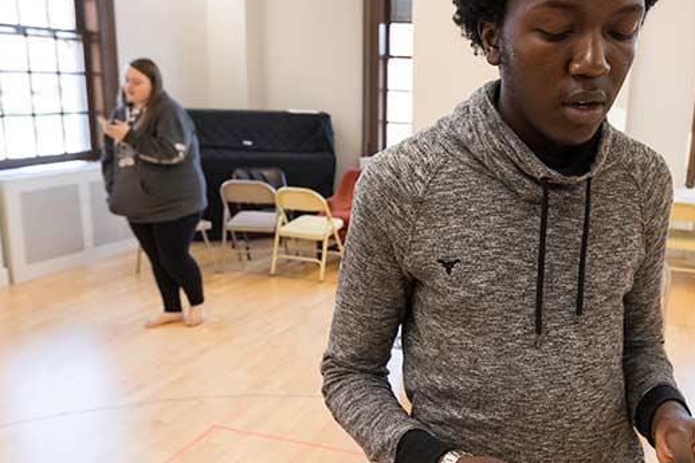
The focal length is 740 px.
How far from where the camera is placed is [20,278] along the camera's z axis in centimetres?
598

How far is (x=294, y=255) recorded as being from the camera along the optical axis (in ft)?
21.5

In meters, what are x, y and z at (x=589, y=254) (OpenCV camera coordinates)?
(0.31, 0.03, 0.90)

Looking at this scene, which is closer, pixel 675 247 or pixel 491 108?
pixel 491 108

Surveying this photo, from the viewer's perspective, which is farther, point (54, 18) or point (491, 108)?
point (54, 18)

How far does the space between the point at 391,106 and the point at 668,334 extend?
4.06m

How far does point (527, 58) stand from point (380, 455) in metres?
0.50

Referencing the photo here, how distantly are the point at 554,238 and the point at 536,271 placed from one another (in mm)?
49

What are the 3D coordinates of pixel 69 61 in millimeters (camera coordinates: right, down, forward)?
(-2300, -1433, 6720)

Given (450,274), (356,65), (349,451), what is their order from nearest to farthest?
(450,274), (349,451), (356,65)

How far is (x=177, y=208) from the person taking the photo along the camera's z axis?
4400 mm

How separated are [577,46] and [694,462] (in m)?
0.51

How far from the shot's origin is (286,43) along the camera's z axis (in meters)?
8.06

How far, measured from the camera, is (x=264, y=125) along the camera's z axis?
743 centimetres

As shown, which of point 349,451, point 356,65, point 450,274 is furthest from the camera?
point 356,65

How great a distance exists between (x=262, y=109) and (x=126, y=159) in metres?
3.92

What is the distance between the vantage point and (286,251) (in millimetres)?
6838

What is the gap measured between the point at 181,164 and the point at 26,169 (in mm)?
2439

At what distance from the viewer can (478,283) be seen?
0.88 m

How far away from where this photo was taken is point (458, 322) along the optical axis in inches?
35.3

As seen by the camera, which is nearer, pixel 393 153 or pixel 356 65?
pixel 393 153

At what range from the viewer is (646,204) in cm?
96

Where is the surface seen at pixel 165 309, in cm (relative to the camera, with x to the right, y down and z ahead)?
(-113, 51, 493)
